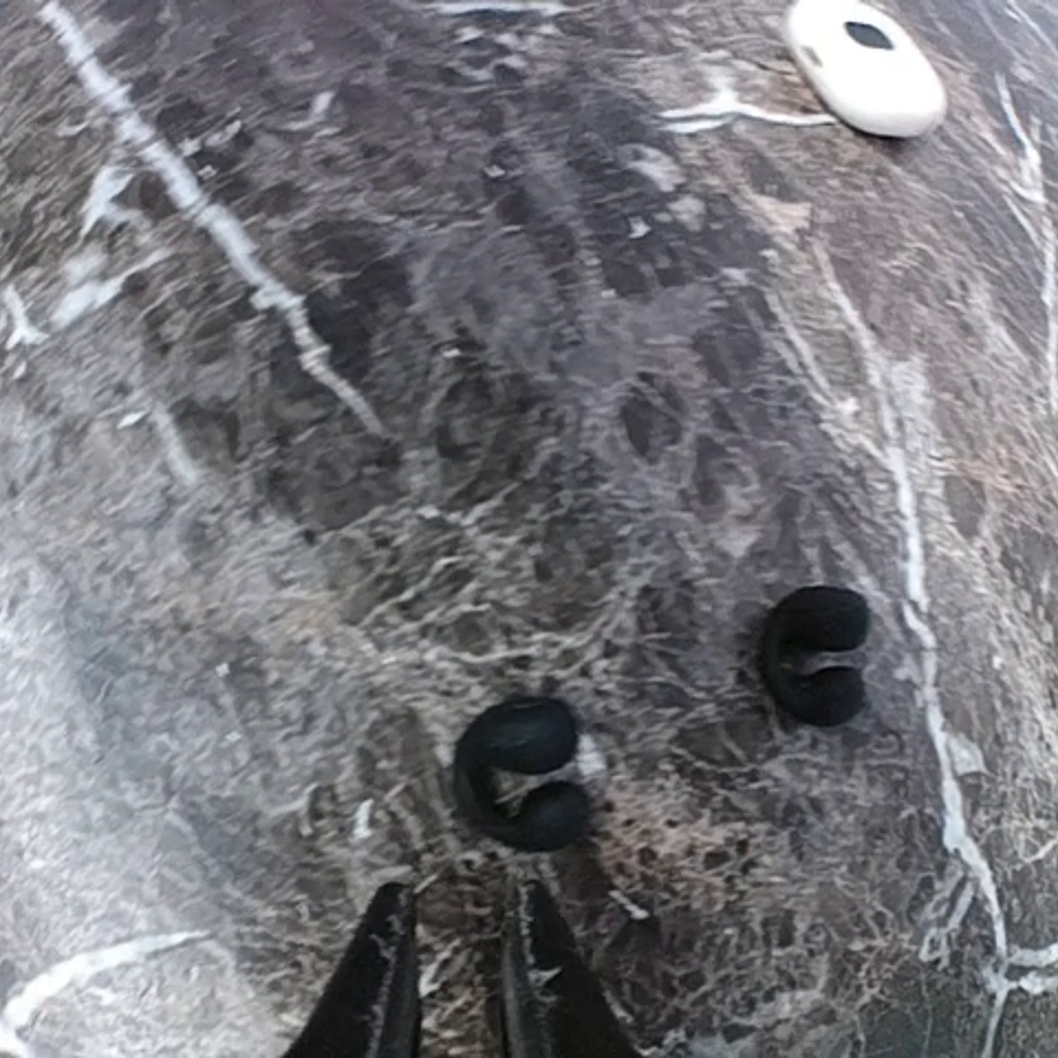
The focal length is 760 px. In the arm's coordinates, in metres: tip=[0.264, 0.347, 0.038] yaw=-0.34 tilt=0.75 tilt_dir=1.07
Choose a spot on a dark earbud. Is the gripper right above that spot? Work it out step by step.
Dark earbud: at (523, 763)
Where the gripper would land: (437, 882)
Gap right in the image ≈ 0.014 m
Gap up in the image ≈ 0.021 m
Image right, in the arm's axes = (cos(yaw), sin(yaw)) = (cos(-0.34), sin(-0.34)) = (0.943, -0.333)
Image up, in the arm's axes = (-sin(yaw), cos(yaw)) = (0.333, 0.943)
Move = gap right × image right + gap up × image up = 0.014 × (0.943, -0.333) + 0.021 × (0.333, 0.943) = (0.020, 0.015) m
New position = tip + move = (0.264, 0.347) + (0.020, 0.015) = (0.284, 0.362) m
Distance to move = √(0.020² + 0.015²) = 0.025 m
Lined up (within 0.02 m)? 0.025 ≥ 0.02, so no
